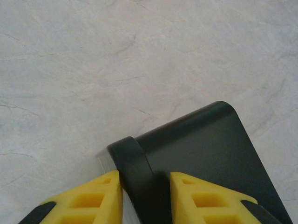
Query: Work out how far the pale marble-look tabletop near (116, 70) is from the camera's viewpoint. (in centimeters)
Result: 29.4 centimetres
Query: Estimate the distance between the camera and the point at (143, 17). (in centimeters)
Result: 33.6 centimetres
Query: If I'm looking through this camera, how far away is the point at (50, 22) (centimeters)?
Result: 28.1 centimetres
Query: The point at (43, 165) is how far from the camera (centimeters)?
Result: 23.2 centimetres
